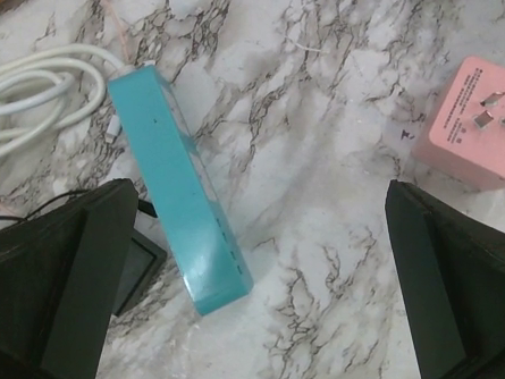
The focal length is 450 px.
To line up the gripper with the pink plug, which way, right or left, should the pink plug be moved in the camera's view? left
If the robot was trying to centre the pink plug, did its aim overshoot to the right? no
